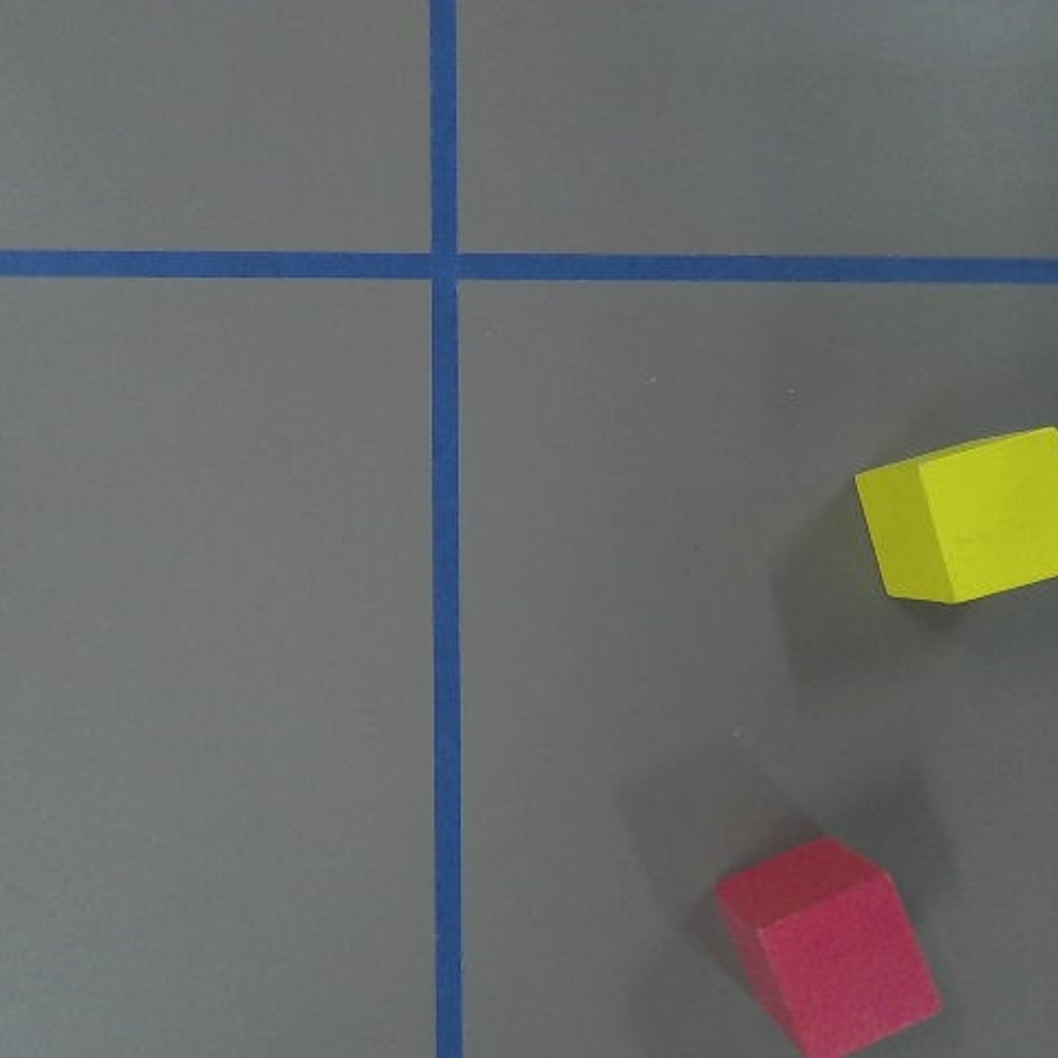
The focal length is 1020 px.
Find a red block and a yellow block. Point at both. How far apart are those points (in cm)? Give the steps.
Red block: pixel (818, 924), depth ≈ 34.1 cm
Yellow block: pixel (975, 519), depth ≈ 34.3 cm
Offset in the image plane ≈ 14.5 cm
Depth offset = 34.3 − 34.1 = 0.2 cm
Straight-line distance = √(offset in the image plane² + depth offset²) = √(14.5² + 0.2²) = 14.5 cm
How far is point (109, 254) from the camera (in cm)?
38.2
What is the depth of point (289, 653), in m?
0.384
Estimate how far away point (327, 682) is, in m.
0.385
